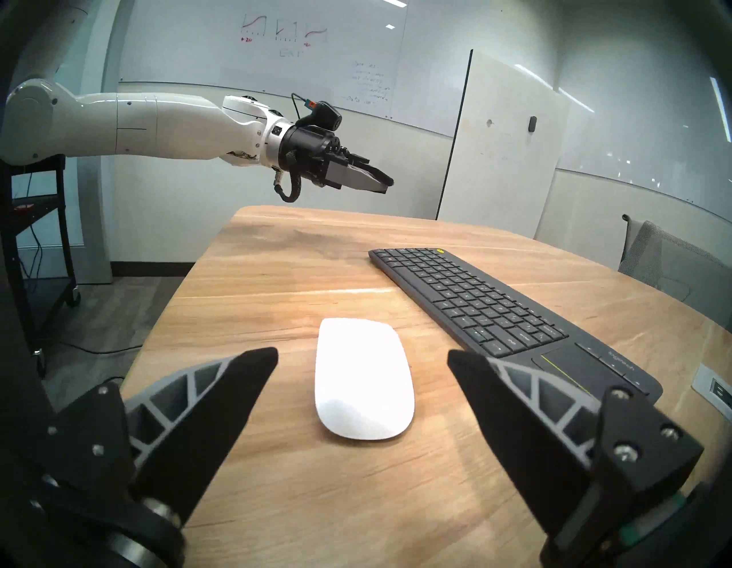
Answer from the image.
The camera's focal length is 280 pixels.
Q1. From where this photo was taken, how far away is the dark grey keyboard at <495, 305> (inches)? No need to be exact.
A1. 11 in or so.

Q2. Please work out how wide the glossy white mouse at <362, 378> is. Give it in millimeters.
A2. Looks like 61 mm.

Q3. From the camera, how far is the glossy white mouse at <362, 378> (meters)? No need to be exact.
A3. Depth: 0.17 m.

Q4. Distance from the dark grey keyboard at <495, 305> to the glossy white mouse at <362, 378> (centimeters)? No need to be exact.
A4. Close to 18 cm.

